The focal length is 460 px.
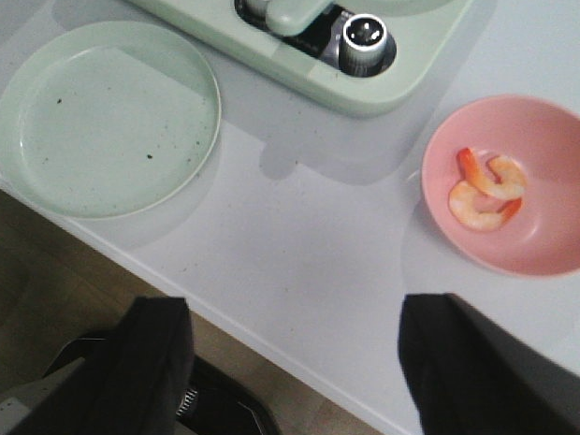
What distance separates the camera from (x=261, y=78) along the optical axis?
1.329ft

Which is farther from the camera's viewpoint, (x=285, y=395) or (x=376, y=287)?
(x=285, y=395)

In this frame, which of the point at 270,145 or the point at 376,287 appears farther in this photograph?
the point at 270,145

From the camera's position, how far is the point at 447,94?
0.40 m

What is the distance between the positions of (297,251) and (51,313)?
3.316 feet

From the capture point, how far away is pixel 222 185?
1.233 ft

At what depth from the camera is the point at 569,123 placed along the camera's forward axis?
0.33 meters

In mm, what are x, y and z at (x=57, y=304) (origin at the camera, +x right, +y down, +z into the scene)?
(-579, 216, 1156)

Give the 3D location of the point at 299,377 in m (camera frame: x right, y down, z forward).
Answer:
(0.007, 0.115, 0.335)

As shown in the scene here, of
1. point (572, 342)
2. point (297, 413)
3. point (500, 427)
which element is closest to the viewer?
point (500, 427)

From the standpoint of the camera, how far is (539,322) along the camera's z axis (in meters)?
0.34

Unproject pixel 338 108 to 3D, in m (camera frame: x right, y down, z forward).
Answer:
(0.037, -0.084, 0.355)

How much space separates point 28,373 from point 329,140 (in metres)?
1.06

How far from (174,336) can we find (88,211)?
0.981ft

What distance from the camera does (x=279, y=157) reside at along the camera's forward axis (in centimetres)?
38.3

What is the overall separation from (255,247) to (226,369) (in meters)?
0.81

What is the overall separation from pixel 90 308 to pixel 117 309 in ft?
0.22

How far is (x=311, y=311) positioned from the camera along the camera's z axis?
1.138 ft

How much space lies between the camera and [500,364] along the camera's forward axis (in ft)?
0.27

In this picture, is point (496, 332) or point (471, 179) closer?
point (496, 332)

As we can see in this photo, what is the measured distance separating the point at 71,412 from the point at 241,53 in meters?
0.33

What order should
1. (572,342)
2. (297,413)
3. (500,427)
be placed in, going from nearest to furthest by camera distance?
(500,427) < (572,342) < (297,413)

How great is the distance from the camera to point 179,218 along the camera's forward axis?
14.48 inches
